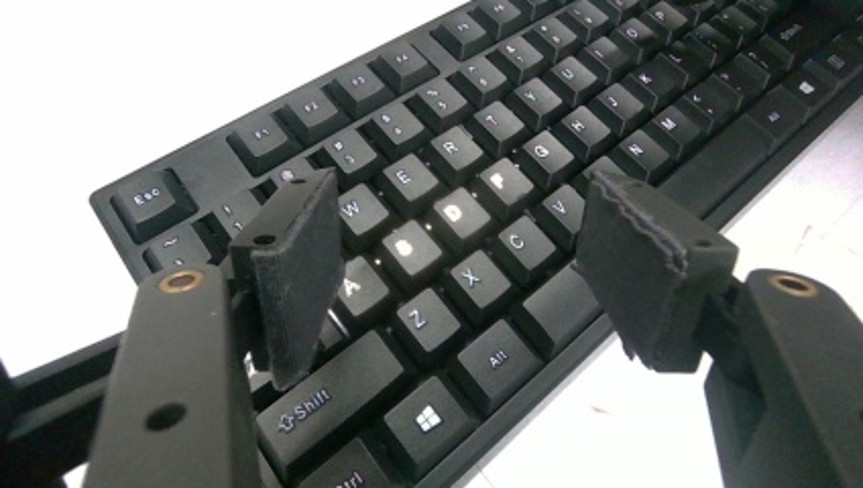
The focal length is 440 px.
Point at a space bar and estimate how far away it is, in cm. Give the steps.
Pixel: (709, 177)
Opposite edges: (701, 149), (736, 186)
Span in pixels = √((736 − 701)² + (186 − 149)²) = 51 px
Actual span ≈ 1.7 cm
Distance from the camera = focal length × actual span ÷ span in pixels = 440 × 1.7 ÷ 51 = 14.7 cm
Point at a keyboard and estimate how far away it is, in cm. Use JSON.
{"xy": [528, 94], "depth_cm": 15.4}
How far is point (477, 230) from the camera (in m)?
0.131
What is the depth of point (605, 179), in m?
0.083
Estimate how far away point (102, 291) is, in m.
0.135
